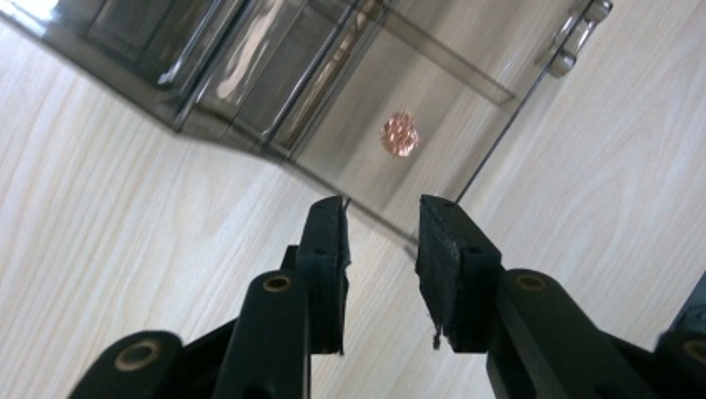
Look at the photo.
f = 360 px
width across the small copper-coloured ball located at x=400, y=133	1.9cm.
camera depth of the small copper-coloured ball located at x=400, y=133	19.8cm.
